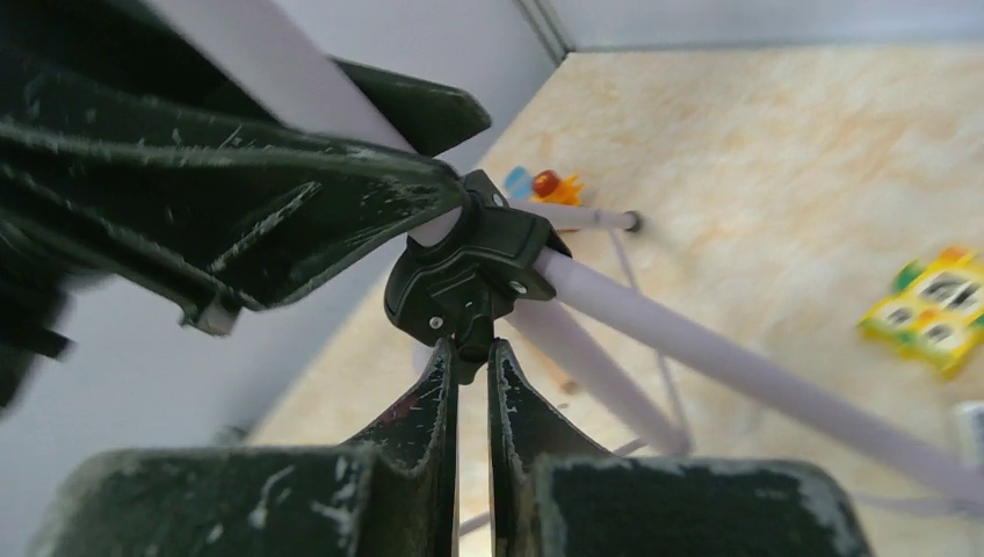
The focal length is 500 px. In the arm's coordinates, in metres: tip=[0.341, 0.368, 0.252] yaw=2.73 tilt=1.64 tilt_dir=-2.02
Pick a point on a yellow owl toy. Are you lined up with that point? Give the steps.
Yellow owl toy: pixel (927, 318)
Where the gripper would land if lowered vertically: (479, 351)
Offset right in the image ≈ 0.163 m
Offset up in the image ≈ 0.085 m
Image right, in the arm's axes = (cos(yaw), sin(yaw)) = (cos(2.73), sin(2.73)) = (-0.916, 0.400)
Image up, in the arm's axes = (-sin(yaw), cos(yaw)) = (-0.400, -0.916)
Move = offset right · image right + offset up · image up = 0.163 · (-0.916, 0.400) + 0.085 · (-0.400, -0.916) = (-0.183, -0.013) m
Target = tip + move = (0.341, 0.368) + (-0.183, -0.013) = (0.158, 0.355) m
Distance to move = √((-0.183)² + (-0.013)²) = 0.183 m
Lined up (within 0.02 m)? 0.183 ≥ 0.02, so no
